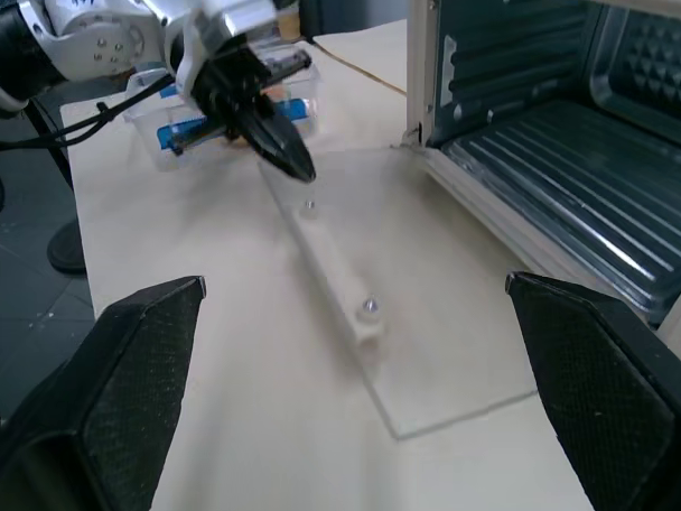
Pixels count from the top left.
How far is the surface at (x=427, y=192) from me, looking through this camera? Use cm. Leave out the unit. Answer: 38.7
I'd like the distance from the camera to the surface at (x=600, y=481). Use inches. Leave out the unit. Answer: 2.7
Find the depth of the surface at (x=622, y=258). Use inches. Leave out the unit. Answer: 10.3
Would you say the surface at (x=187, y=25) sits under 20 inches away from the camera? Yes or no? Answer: Yes.
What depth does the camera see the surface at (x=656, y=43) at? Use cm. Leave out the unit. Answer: 35.5
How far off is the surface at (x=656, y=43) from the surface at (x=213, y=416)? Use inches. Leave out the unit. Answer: 16.9
